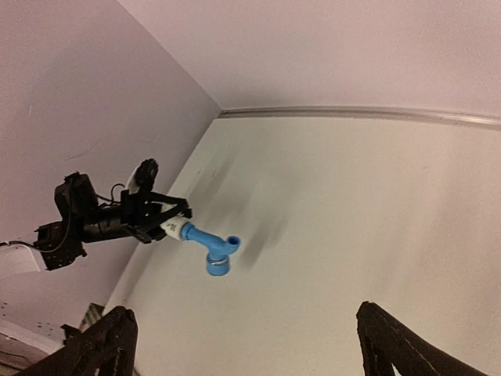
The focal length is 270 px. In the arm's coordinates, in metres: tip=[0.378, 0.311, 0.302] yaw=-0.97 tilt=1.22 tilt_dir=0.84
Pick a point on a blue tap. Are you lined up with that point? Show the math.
Blue tap: at (220, 248)
Where the gripper would land, going straight down: (369, 347)
Error right in the picture ≈ -0.164 m
Error up in the picture ≈ 0.156 m
Picture right, in the arm's axes = (cos(yaw), sin(yaw)) = (cos(-0.97), sin(-0.97)) = (0.565, -0.825)
Picture up, in the arm's axes = (-sin(yaw), cos(yaw)) = (0.825, 0.565)
Move = error right × picture right + error up × picture up = -0.164 × (0.565, -0.825) + 0.156 × (0.825, 0.565) = (0.036, 0.223) m
New position = tip + move = (0.378, 0.311) + (0.036, 0.223) = (0.414, 0.534) m
Length of the move = √(0.036² + 0.223²) = 0.226 m
Lined up (within 0.02 m)? 0.226 ≥ 0.02, so no
